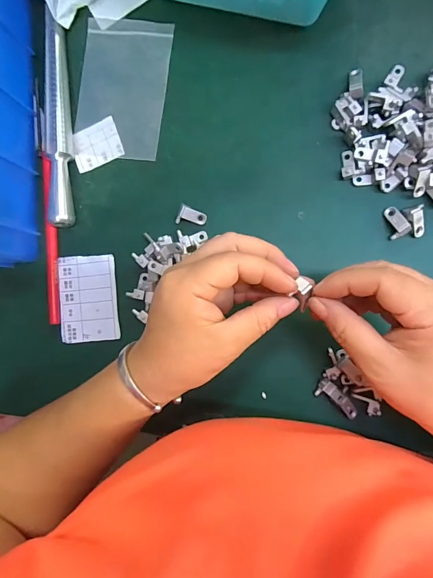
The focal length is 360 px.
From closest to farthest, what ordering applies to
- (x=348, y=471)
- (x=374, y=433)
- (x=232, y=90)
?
(x=348, y=471)
(x=374, y=433)
(x=232, y=90)

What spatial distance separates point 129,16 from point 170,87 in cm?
7.7

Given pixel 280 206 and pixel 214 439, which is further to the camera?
pixel 280 206

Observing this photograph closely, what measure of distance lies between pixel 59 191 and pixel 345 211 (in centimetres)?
24.5

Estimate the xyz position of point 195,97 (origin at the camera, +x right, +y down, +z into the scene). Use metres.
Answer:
(-0.019, -0.170, 0.316)

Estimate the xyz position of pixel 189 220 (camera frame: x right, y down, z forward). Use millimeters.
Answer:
(-23, -59, 306)

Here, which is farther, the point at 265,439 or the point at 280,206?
the point at 280,206

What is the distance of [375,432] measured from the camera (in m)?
0.281

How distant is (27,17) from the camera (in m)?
0.319

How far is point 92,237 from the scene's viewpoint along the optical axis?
0.322 meters

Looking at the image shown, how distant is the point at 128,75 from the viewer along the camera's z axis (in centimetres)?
32.1

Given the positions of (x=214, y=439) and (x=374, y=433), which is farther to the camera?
(x=374, y=433)

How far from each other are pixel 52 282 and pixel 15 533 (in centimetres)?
18.9

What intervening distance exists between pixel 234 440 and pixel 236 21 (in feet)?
1.113

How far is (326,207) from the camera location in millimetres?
300

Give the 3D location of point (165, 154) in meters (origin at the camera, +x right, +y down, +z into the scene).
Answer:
(-0.045, -0.120, 0.316)

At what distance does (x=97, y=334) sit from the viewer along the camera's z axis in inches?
12.68

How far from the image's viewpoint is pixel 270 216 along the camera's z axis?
0.303 meters

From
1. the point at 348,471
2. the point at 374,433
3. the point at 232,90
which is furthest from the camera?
the point at 232,90

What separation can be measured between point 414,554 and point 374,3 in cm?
39.0

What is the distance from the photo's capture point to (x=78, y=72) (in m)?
0.326

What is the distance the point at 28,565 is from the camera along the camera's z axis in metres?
0.140

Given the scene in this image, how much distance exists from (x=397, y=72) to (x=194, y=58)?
17.1 centimetres
